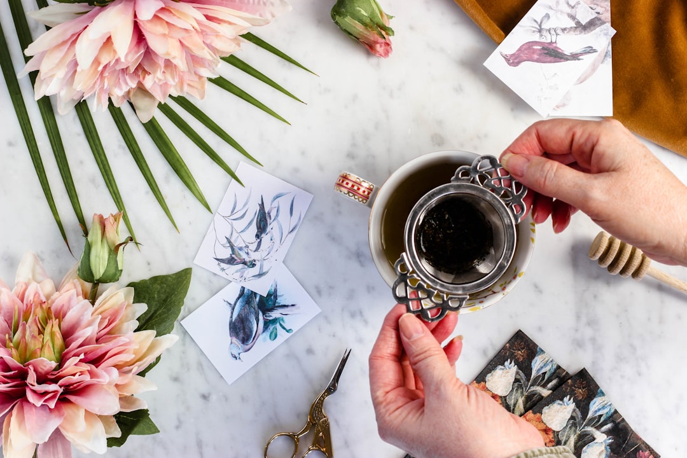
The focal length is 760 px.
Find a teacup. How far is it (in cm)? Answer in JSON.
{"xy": [402, 209], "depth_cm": 46.7}
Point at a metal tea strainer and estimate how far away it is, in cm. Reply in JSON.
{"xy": [497, 231], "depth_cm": 45.4}
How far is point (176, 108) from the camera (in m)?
0.511
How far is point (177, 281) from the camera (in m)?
0.487
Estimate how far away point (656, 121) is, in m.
0.506
